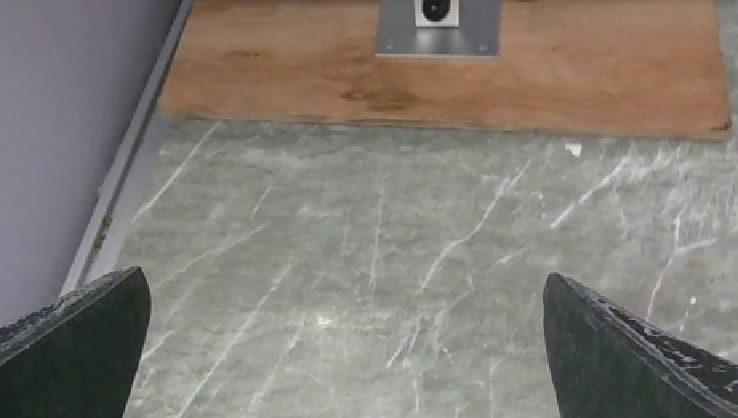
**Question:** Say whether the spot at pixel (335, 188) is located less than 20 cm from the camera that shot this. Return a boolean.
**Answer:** False

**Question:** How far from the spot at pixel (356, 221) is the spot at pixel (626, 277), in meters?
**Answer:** 0.190 m

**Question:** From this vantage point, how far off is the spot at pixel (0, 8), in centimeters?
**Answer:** 46.1 cm

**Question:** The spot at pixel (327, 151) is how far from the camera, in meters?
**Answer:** 0.538 m

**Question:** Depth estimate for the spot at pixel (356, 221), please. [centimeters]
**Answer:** 50.5 cm

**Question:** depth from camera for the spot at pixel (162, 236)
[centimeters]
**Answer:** 51.8 cm

